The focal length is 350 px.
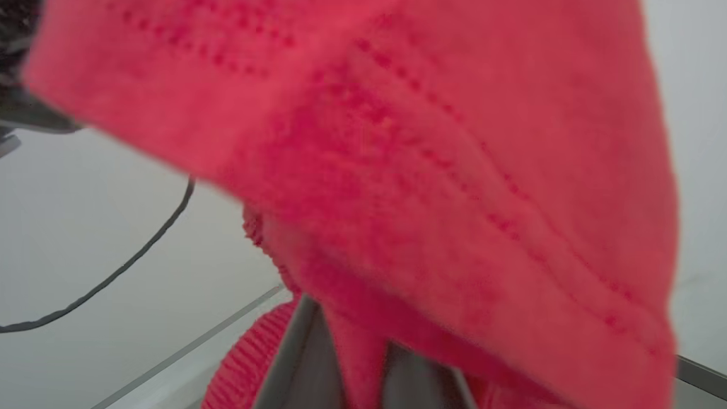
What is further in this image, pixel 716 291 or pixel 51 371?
pixel 51 371

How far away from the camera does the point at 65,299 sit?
1.735ft

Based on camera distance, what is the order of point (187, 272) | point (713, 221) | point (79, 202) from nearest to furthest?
point (713, 221)
point (79, 202)
point (187, 272)

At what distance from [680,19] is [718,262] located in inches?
11.48

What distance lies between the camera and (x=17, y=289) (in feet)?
1.622

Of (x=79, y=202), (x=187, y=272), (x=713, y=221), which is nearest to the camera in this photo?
(x=713, y=221)

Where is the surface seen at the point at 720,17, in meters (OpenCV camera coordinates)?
(0.360, -0.188, 0.344)

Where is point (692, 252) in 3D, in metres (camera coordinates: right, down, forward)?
(0.419, 0.062, 0.451)

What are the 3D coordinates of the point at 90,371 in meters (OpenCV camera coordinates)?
(-0.471, 0.289, 0.570)

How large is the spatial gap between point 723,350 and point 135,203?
34.12 inches

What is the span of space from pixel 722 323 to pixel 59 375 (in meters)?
0.989

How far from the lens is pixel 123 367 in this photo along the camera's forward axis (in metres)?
0.593

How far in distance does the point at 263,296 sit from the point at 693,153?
27.12 inches

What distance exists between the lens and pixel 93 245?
527 millimetres

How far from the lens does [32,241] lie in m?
0.488

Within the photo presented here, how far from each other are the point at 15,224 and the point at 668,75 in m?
0.876

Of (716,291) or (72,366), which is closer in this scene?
(716,291)

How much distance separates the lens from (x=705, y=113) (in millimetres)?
386

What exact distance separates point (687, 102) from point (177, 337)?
0.820 m

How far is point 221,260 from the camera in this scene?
616mm

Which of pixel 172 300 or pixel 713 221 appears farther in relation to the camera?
pixel 172 300

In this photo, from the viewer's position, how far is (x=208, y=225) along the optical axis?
0.590m

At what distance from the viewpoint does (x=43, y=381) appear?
21.26 inches
